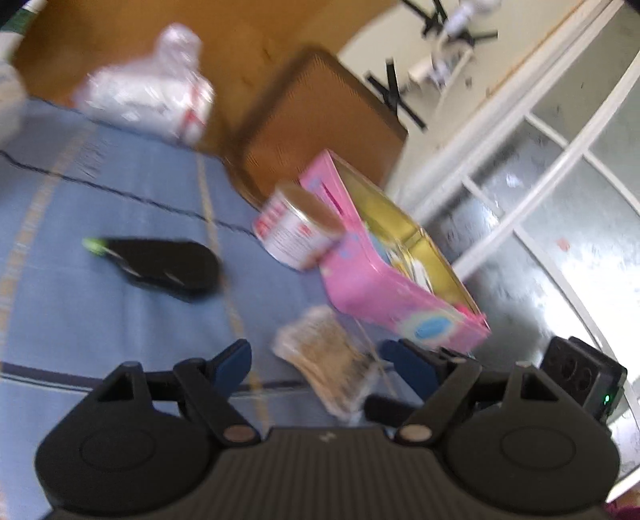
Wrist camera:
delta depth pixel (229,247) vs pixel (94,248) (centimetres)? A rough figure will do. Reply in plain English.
The gap is 11 cm.
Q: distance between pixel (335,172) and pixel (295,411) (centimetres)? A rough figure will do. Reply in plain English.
That's roughly 32 cm.
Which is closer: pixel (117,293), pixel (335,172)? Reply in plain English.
Pixel (117,293) is nearer the lens.
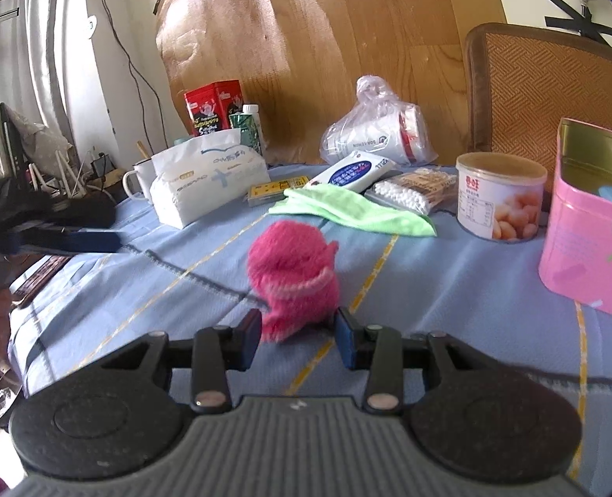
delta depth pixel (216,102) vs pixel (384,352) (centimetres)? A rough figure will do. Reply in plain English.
The gap is 38 cm.
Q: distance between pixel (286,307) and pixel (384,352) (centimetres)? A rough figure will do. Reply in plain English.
That's roughly 8 cm.
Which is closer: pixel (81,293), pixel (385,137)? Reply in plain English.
Pixel (81,293) is nearer the lens.
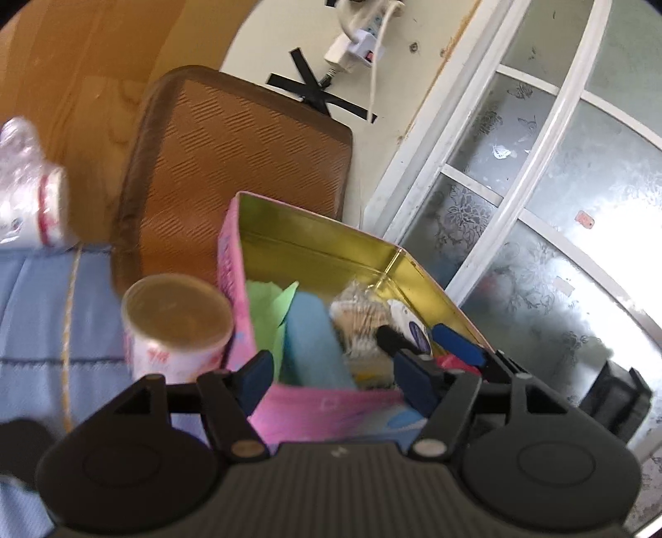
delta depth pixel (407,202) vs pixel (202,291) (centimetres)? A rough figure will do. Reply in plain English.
The gap is 42 cm.
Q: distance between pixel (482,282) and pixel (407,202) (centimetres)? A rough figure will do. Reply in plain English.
That's roughly 24 cm.
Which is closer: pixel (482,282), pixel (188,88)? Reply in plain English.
Pixel (188,88) is nearer the lens.
